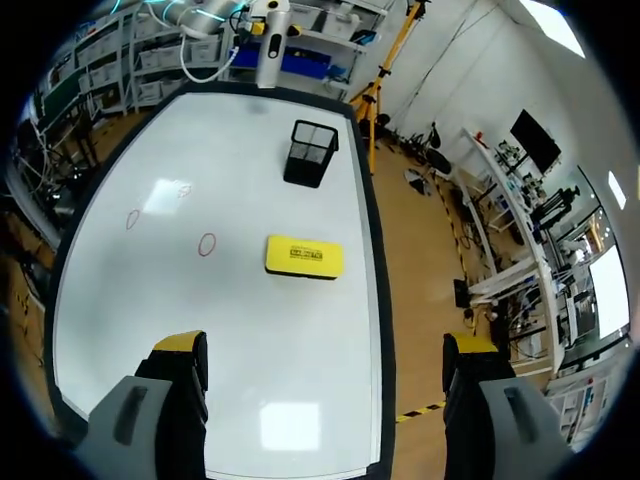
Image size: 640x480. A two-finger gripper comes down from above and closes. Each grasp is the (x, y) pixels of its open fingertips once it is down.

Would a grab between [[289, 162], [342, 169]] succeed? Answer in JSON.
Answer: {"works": false, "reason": "slips"}

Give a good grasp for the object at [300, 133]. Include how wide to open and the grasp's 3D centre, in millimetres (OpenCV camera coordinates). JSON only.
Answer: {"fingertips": [[288, 139], [336, 152]], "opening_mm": 90, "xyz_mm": [-22, -175, 343]}

